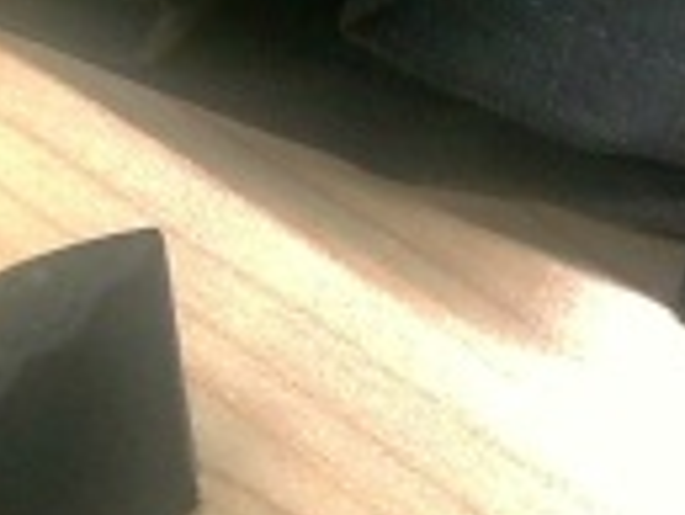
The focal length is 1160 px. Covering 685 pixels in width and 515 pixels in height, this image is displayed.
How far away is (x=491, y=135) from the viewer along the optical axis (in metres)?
0.096

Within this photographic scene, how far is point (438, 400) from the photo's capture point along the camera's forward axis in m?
0.108

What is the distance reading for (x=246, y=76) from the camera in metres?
0.104

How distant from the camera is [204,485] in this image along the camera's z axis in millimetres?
100

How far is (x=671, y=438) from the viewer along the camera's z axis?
0.317 feet

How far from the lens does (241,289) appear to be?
0.351ft

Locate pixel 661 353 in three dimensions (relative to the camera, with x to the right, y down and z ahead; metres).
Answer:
(0.025, 0.008, 0.090)

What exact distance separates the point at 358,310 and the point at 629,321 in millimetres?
29

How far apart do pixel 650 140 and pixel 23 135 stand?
0.056 meters

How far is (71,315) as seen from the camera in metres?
0.080

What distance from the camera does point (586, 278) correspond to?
93 millimetres

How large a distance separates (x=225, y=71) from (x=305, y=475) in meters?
0.036

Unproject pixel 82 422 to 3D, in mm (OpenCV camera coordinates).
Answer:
(-16, 10, 81)

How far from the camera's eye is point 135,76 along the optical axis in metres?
0.107

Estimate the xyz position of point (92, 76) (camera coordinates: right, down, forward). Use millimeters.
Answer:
(-21, -16, 109)

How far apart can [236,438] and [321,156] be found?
2.5 centimetres
